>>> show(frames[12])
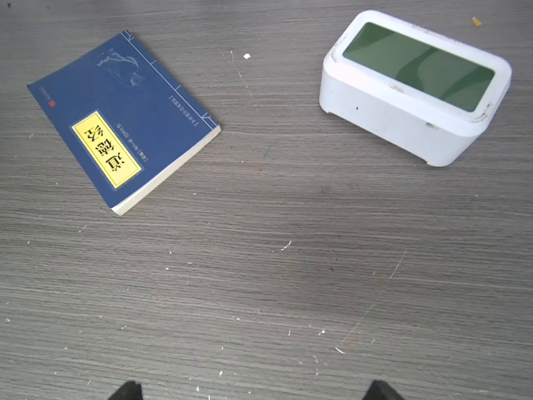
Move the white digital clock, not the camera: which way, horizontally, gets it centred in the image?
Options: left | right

left

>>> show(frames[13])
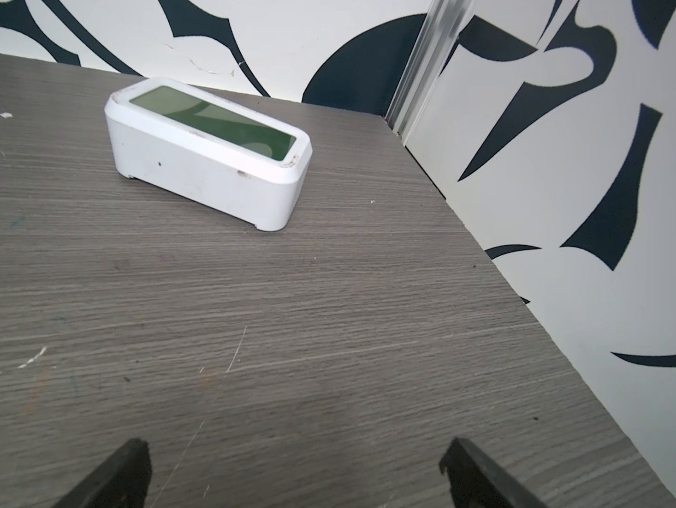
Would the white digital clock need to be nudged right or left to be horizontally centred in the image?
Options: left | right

right

